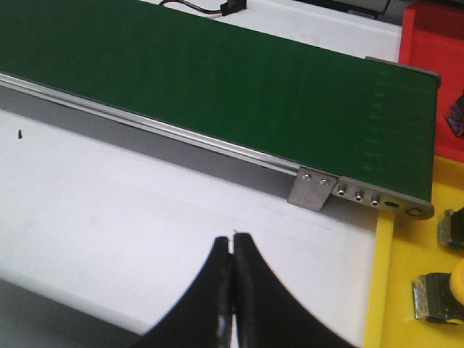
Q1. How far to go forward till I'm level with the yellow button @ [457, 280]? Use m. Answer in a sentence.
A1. The forward offset of the yellow button @ [457, 280] from the gripper's fingertips along the tool axis is 0.115 m.

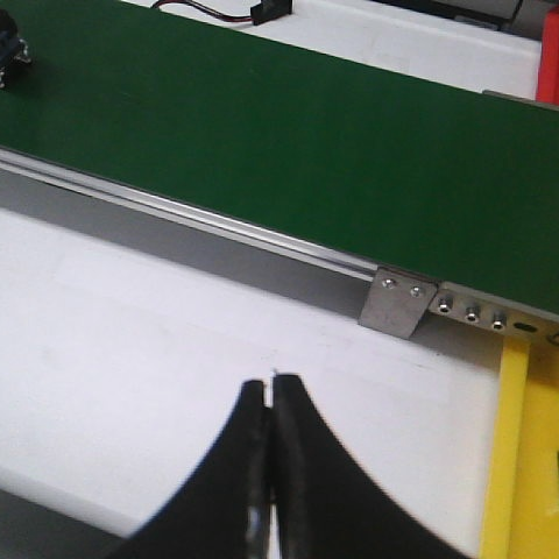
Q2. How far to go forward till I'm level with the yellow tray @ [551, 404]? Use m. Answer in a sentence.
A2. The forward offset of the yellow tray @ [551, 404] from the gripper's fingertips along the tool axis is 0.195 m.

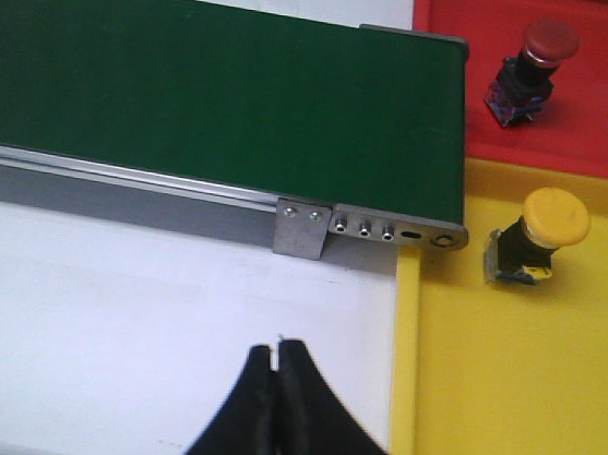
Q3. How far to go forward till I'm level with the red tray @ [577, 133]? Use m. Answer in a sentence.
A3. The forward offset of the red tray @ [577, 133] from the gripper's fingertips along the tool axis is 0.344 m.

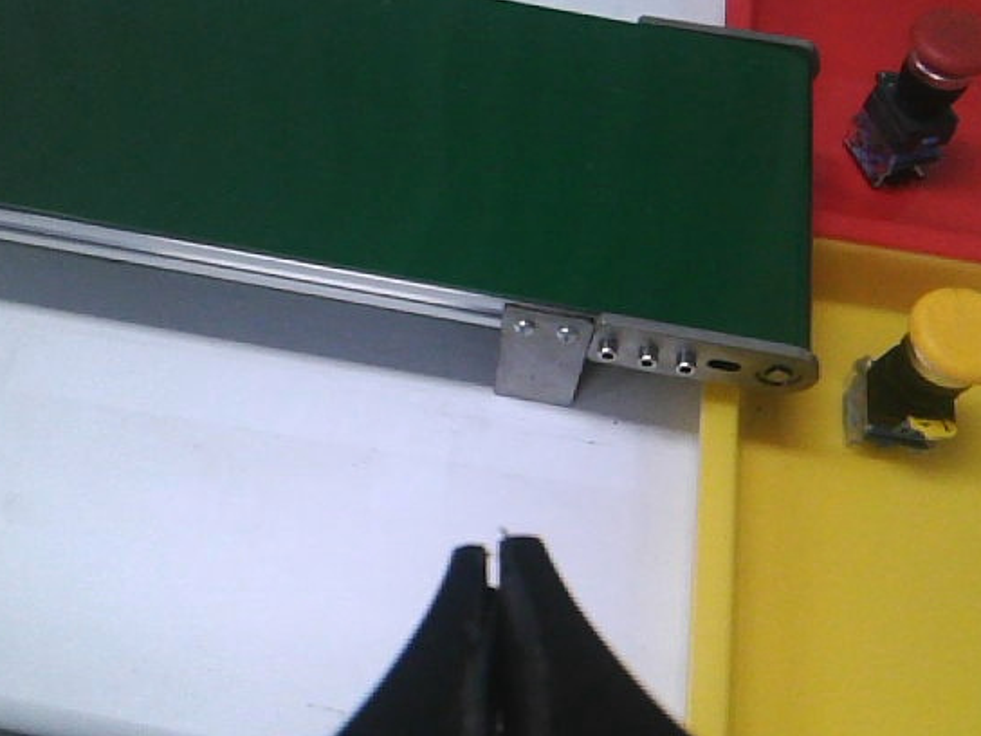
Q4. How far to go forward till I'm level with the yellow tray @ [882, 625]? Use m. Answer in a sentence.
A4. The forward offset of the yellow tray @ [882, 625] from the gripper's fingertips along the tool axis is 0.185 m.

